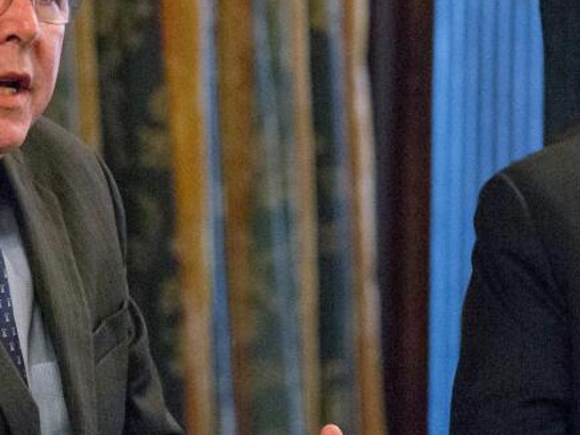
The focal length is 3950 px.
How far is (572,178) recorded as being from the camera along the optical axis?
568 centimetres

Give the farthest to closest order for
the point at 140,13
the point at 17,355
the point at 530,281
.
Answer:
the point at 140,13, the point at 530,281, the point at 17,355

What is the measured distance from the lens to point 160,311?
6977mm

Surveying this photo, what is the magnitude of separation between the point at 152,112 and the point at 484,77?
1280 millimetres

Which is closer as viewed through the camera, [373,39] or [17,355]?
[17,355]

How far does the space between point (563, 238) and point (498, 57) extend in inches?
99.4

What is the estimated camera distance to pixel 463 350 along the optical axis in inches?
221

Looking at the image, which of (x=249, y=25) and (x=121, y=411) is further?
(x=249, y=25)

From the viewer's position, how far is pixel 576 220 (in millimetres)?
5564

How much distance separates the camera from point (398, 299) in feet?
25.8

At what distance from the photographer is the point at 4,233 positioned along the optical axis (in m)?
4.70

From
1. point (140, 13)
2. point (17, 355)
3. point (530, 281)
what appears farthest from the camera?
point (140, 13)

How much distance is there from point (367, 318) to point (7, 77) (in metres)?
3.21

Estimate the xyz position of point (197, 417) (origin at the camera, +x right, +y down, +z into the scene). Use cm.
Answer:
(-16, 35, 697)

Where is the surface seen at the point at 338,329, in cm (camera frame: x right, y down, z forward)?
(9, 21, 743)

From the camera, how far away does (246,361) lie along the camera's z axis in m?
7.26

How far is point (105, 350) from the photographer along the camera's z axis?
4.81m

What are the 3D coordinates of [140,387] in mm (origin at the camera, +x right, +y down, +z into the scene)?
(-191, 217, 5034)

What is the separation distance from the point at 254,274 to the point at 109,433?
2485 millimetres

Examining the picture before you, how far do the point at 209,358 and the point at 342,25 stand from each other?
76 centimetres

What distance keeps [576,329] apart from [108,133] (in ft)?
5.59

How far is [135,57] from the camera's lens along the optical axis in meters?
6.90

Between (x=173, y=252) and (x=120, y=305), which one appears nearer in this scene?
(x=120, y=305)
